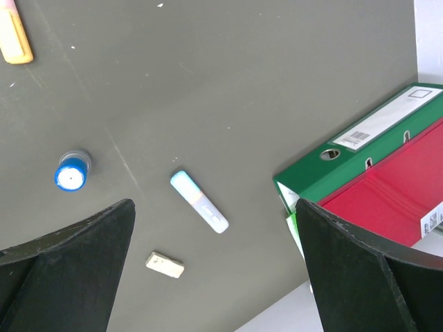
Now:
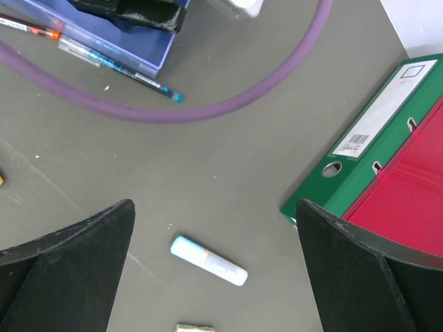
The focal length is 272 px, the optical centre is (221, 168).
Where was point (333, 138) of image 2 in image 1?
[336, 129]
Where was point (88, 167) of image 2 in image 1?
[118, 76]
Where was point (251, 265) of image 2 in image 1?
[234, 219]
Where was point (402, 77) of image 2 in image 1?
[410, 95]
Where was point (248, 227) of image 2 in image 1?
[241, 184]
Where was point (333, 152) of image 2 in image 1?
[334, 141]
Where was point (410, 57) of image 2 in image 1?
[419, 81]
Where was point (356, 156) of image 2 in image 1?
[355, 149]
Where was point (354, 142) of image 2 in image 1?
[355, 137]
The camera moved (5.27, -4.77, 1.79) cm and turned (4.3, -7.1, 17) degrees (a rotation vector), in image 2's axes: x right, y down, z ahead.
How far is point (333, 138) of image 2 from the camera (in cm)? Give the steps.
Match in image 1: (336, 129)
Lens distortion: small
Without the rotation = (336, 129) rotated by (-4.3, 7.1, -17) degrees = (361, 109)
Shift in y = 109 - 138 = -29 px
Pixels from centre = 109 - 168 = -59 px
Depth = (focal length * move down - pixels from centre * move ahead) / shift = (272 * (-4.77) - (-59) * 1.79) / (-29) = (-1297.44 - (-105.61)) / (-29) = -1191.83 / (-29) = 41.1 cm
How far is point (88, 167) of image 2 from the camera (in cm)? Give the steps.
Match in image 1: (118, 76)
Lens distortion: small
Without the rotation = (118, 76) rotated by (-4.3, 7.1, -17) degrees = (138, 128)
Shift in x = 138 - 88 = 50 px
Pixels from centre = 138 - 221 = -83 px
Depth = (focal length * move right - pixels from centre * move ahead) / shift = (272 * 5.27 - (-83) * 1.79) / 50 = (1433.44 - (-148.57)) / 50 = 1582.01 / 50 = 31.6 cm
